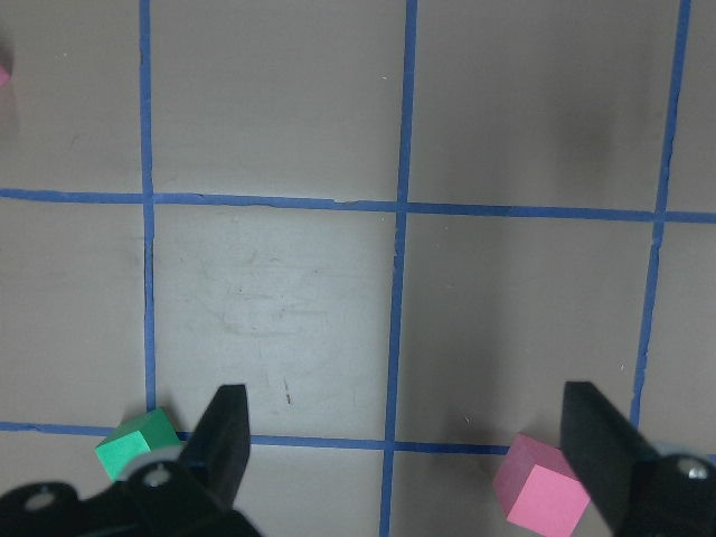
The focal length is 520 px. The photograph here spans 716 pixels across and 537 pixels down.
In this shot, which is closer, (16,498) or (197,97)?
(16,498)

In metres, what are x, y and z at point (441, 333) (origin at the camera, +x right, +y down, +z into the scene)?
(0.072, 0.065, 0.505)

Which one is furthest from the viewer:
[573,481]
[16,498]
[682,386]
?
[682,386]

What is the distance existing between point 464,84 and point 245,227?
24.0 centimetres

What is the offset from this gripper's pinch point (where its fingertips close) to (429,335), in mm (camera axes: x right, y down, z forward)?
(48, 27, 347)

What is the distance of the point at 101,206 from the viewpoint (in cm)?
49.4

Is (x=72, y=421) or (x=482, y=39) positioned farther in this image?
(x=72, y=421)

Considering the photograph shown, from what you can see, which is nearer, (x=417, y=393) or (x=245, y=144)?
(x=245, y=144)

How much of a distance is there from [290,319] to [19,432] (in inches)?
11.97

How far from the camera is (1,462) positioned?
1.755 ft

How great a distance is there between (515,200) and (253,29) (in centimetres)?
28.3

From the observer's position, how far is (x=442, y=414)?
20.36 inches

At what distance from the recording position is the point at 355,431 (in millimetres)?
522

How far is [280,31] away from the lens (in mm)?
467

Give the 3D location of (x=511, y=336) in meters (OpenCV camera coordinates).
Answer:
(0.139, 0.067, 0.504)

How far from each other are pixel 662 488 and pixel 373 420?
1.455ft

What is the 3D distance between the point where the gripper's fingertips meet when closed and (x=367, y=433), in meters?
0.385

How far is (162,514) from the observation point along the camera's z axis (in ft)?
0.288

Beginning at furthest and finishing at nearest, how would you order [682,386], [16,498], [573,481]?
[682,386], [573,481], [16,498]

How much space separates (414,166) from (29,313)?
0.400 meters

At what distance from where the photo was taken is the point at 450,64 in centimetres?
46.8

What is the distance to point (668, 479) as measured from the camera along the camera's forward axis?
0.096m

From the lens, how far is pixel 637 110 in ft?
1.543

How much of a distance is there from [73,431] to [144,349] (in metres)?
0.117

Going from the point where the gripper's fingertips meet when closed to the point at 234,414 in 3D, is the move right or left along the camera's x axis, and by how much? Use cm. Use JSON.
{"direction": "left", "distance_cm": 4.4}

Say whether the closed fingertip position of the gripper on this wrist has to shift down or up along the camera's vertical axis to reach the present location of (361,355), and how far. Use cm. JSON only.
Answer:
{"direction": "down", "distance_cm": 4.8}

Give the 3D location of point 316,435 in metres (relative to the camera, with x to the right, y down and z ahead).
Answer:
(-0.051, 0.169, 0.524)
